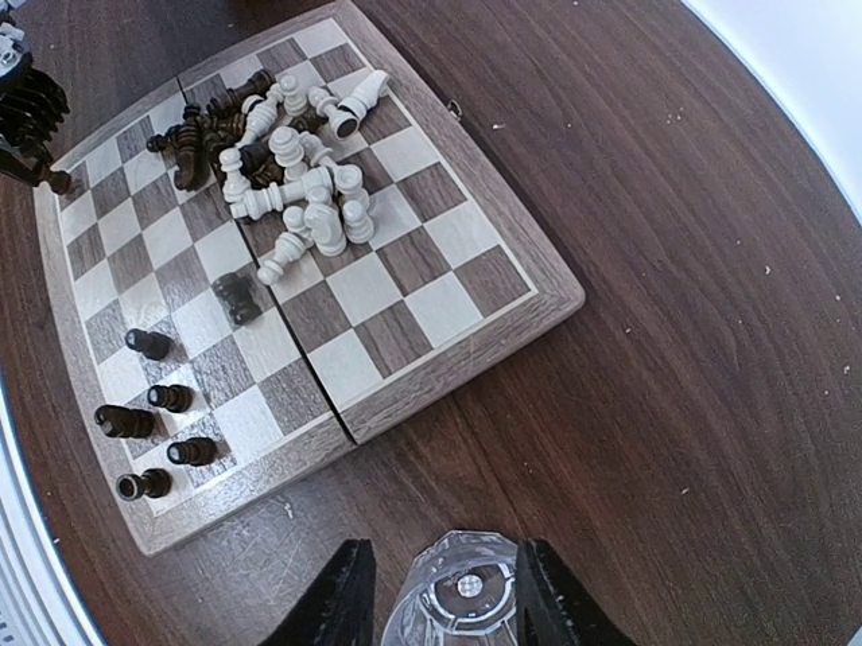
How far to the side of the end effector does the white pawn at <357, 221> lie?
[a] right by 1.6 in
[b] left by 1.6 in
b
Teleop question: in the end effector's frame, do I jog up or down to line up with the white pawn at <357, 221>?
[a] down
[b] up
b
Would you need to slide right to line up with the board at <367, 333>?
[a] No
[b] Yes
a
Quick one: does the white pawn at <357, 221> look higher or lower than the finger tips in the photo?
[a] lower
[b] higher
b
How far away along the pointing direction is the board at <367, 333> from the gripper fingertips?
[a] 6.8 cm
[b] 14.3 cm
b
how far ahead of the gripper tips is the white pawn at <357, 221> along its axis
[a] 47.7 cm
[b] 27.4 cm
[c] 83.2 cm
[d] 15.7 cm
d
